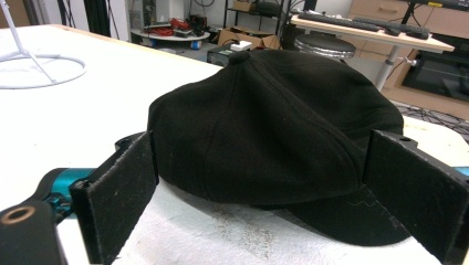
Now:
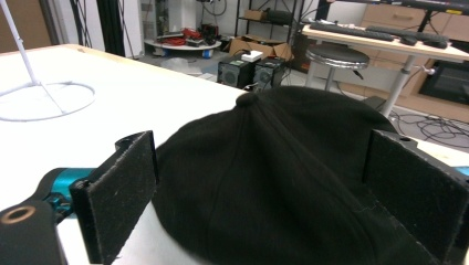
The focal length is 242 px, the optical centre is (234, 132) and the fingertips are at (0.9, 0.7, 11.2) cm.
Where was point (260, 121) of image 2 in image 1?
[252, 75]
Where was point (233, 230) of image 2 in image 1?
[230, 163]
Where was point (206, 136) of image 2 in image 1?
[200, 89]
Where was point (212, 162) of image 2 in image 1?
[207, 111]
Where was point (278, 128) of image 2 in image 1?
[269, 80]
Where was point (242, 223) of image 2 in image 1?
[238, 157]
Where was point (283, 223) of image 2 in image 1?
[276, 157]
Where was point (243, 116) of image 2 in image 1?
[236, 71]
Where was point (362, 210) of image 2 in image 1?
[347, 140]
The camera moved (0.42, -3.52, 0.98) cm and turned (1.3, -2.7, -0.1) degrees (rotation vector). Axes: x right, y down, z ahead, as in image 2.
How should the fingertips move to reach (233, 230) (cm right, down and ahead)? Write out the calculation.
Same point in image 1: (230, 163)
Lens distortion: small
With the camera's turn undone = (230, 163) rotated by (-1.3, 2.7, 0.1) degrees = (241, 169)
Parallax in y = 169 - 230 = -61 px
Pixels from centre = 169 - 132 = 37 px
Depth = (focal length * move down - pixels from centre * move ahead) / parallax = (242 * (-3.52) - 37 * 0.98) / (-61) = (-851.84 - 36.26) / (-61) = -888.1 / (-61) = 14.6 cm
Right of the camera = (x - centre x) * depth / focal length = (233 - 234) * 14.6 / 242 = -0.1 cm
Down from the camera = (y - centre y) * depth / focal length = (230 - 132) * 14.6 / 242 = 5.9 cm
Offset = (right, down, depth) - fingertips = (-0.1, 5.9, 14.6) - (0.9, 0.7, 11.2) = (-1.0, 5.2, 3.4) cm
Is that point where the fingertips would close? no
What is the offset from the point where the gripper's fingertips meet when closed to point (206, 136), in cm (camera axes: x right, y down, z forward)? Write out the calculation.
Same point in image 1: (200, 89)
Lens distortion: small
With the camera's turn undone = (200, 89) rotated by (-1.3, 2.7, 0.1) degrees = (212, 95)
Parallax in y = 95 - 136 = -41 px
Pixels from centre = 95 - 132 = -37 px
Depth = (focal length * move down - pixels from centre * move ahead) / parallax = (242 * (-3.52) - (-37) * 0.98) / (-41) = (-851.84 - (-36.26)) / (-41) = -815.58 / (-41) = 19.9 cm
Right of the camera = (x - centre x) * depth / focal length = (206 - 234) * 19.9 / 242 = -2.3 cm
Down from the camera = (y - centre y) * depth / focal length = (136 - 132) * 19.9 / 242 = 0.3 cm
Offset = (right, down, depth) - fingertips = (-2.3, 0.3, 19.9) - (0.9, 0.7, 11.2) = (-3.2, -0.4, 8.7) cm
Is that point where the fingertips would close? no
